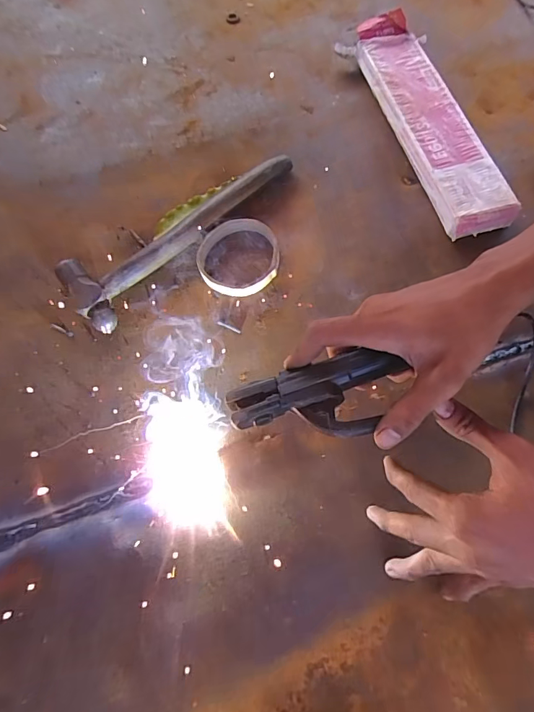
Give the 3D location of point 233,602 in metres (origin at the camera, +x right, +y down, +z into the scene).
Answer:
(-0.023, 0.188, 0.364)

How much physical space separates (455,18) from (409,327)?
0.619 m

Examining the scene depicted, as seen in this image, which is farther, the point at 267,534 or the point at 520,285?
the point at 267,534

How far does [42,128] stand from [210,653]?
1.957ft

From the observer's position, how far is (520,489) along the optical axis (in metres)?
0.254

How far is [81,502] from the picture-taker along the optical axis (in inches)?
15.75

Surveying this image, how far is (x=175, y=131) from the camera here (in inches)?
20.51

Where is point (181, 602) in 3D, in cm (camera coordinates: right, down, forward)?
(-6.3, 18.6, 36.5)

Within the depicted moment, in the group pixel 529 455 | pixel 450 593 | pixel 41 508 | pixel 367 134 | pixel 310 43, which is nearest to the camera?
pixel 529 455

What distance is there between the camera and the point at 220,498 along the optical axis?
0.393 meters

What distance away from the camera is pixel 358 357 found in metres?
0.312

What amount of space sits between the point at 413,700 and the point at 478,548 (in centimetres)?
14.8

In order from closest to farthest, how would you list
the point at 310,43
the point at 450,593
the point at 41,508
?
the point at 450,593, the point at 41,508, the point at 310,43

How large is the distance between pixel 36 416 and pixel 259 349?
0.217 m

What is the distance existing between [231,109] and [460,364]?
0.467 metres

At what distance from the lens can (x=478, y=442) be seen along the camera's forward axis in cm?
27.3

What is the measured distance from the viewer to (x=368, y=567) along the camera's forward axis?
14.33 inches

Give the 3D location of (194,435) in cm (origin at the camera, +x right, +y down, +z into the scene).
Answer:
(-6.3, 6.9, 40.6)

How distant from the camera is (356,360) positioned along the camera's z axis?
312 millimetres

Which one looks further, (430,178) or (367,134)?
(367,134)

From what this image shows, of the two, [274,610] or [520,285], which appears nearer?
[520,285]

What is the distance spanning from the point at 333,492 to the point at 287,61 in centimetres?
56.8

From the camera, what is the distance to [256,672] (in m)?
0.351
